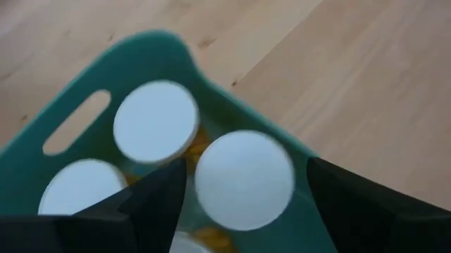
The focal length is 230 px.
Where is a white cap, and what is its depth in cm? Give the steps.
Position in the image: (244, 171)
Edges: (203, 207), (286, 152)
Apparent size = √((286 - 203)² + (207 - 152)²) = 100 px
Real size ≈ 4.3 cm
Depth = focal length × real size / apparent size = 230 × 4.3 / 100 = 9.9 cm
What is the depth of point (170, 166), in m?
0.094
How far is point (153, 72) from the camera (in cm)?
13.2
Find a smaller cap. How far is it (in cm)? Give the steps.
Position in the image: (89, 179)
Edges: (39, 205), (115, 167)
Apparent size = √((115 - 39)² + (205 - 167)²) = 85 px
Real size ≈ 3.8 cm
Depth = focal length × real size / apparent size = 230 × 3.8 / 85 = 10.3 cm
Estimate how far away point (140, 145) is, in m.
0.109
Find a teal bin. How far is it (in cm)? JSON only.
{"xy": [149, 57], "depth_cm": 12.6}
